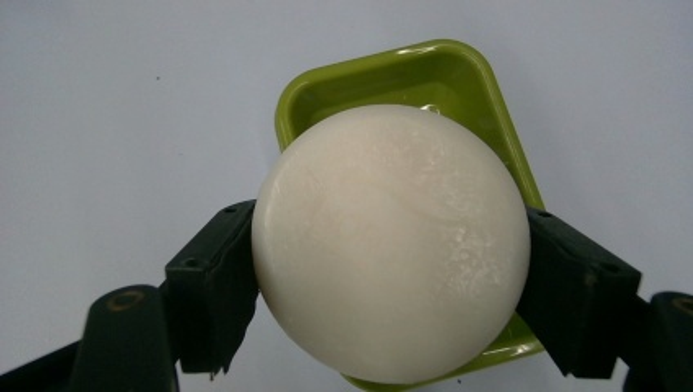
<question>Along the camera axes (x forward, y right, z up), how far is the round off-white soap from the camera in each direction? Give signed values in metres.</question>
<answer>(0.072, 0.009, -0.007)</answer>
